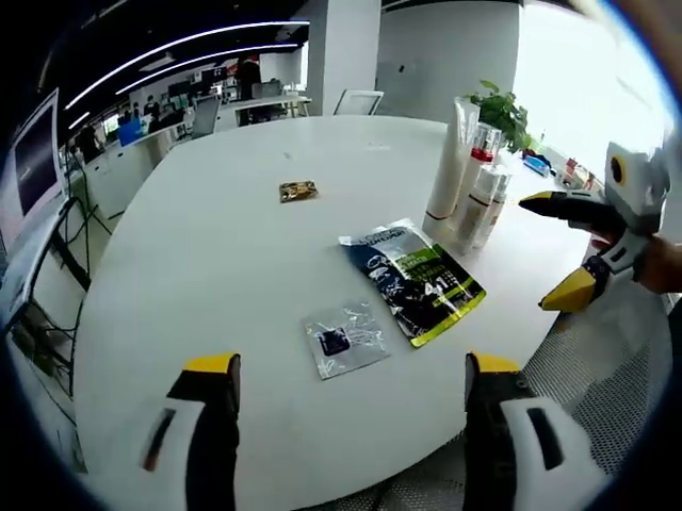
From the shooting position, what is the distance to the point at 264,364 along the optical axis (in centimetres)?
16.6

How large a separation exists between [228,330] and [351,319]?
11.9 cm

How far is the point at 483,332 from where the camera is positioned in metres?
0.193

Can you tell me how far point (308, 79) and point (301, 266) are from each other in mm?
3208

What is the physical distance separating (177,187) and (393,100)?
11.178ft

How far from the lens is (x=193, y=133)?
1488mm

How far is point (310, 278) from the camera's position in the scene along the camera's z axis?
0.239 metres

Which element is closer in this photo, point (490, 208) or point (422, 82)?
point (490, 208)

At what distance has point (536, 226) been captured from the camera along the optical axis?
0.362 metres

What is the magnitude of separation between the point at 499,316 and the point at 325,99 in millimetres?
2880

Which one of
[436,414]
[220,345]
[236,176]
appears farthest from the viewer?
[236,176]

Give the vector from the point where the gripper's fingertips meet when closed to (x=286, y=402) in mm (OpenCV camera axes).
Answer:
(-44, 66, 20)

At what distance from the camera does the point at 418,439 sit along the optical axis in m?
0.124

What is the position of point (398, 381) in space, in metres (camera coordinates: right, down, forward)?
(0.044, 0.105, 0.161)

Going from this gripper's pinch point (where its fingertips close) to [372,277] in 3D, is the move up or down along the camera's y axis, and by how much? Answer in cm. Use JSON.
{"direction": "up", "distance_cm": 2.6}

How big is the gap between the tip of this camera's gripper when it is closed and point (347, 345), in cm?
6.7

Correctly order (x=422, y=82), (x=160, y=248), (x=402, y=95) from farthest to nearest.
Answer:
(x=402, y=95) → (x=422, y=82) → (x=160, y=248)

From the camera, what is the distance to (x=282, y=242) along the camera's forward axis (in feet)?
0.911

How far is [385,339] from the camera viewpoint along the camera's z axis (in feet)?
0.626

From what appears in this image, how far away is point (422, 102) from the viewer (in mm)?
2395

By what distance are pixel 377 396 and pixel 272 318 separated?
0.118 m

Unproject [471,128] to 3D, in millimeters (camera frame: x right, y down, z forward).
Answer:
(148, -148, 201)

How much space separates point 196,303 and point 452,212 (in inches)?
13.12

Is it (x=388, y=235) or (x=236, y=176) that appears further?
(x=236, y=176)

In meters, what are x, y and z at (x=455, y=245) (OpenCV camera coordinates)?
(0.151, -0.013, 0.282)

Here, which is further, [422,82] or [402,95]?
[402,95]

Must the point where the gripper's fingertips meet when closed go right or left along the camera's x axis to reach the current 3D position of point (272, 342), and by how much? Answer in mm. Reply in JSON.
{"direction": "left", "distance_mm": 62}
